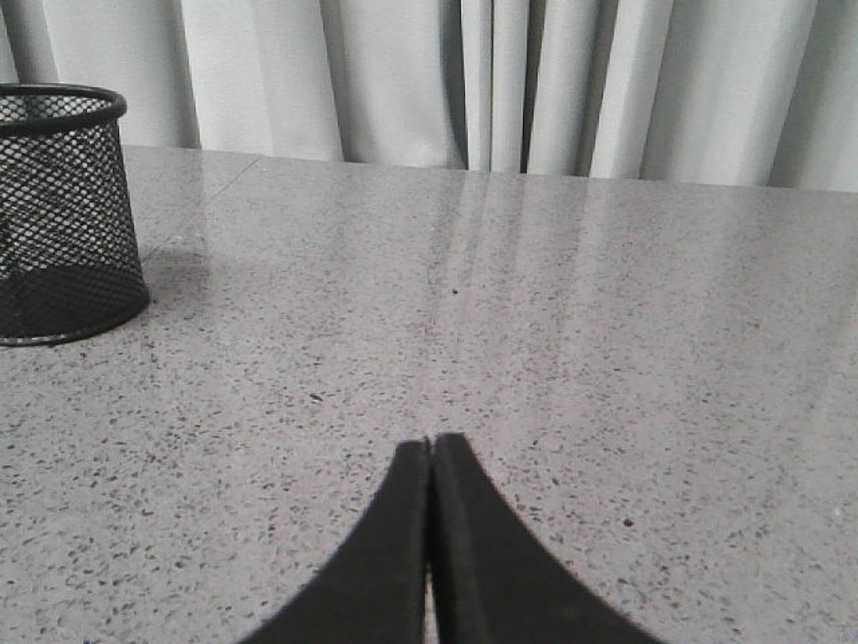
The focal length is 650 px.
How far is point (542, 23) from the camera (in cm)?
57.9
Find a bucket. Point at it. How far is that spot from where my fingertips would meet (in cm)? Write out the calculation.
Where the fingertips would meet: pixel (438, 486), depth ≈ 11.7 cm
Bucket: pixel (59, 215), depth ≈ 27.3 cm
Forward = object depth − fingertip depth = 27.3 − 11.7 = 15.6 cm
Right of the fingertips ≈ -15.5 cm
Down from the fingertips ≈ -7.0 cm
Straight-line distance = √(forward² + right² + down²) = √(15.6² + (-15.5)² + (-7.0)²) = 23.1 cm
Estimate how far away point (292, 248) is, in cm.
40.9
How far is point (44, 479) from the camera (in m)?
0.219
